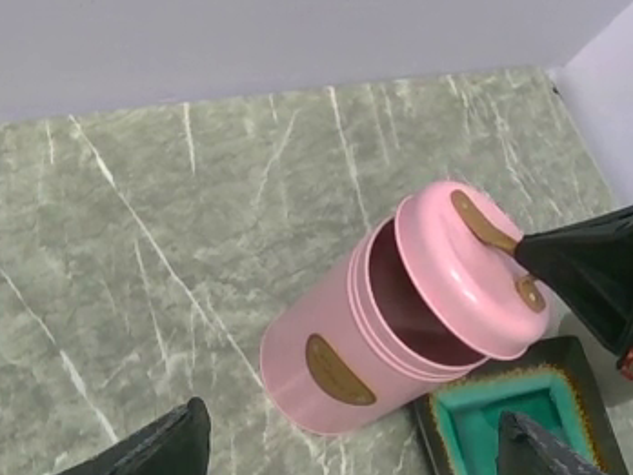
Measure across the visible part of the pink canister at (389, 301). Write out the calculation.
Physical size ~ 9.5 cm
Opposite edges: (362, 242), (429, 389)
Size in pixels = sqrt((429 - 362)**2 + (389 - 242)**2) = 162 px
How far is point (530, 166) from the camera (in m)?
0.776
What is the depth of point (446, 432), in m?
0.568
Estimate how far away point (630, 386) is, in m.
0.669
